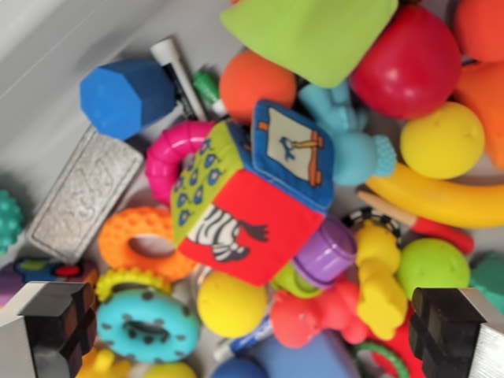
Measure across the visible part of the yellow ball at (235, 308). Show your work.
Real size ≈ 6.1 cm
Opposite edges: (196, 296), (263, 317)
Apparent size = √((263 − 196)² + (317 − 296)²) = 70 px
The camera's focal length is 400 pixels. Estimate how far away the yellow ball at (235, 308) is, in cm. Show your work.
Distance = focal length × real size ÷ apparent size = 400 × 6.1 ÷ 70 = 34.9 cm
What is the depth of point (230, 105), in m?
0.305
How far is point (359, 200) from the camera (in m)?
0.375
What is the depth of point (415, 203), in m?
0.344
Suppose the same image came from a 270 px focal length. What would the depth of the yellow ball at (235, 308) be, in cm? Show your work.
Distance = focal length × real size ÷ apparent size = 270 × 6.1 ÷ 70 = 23.5 cm
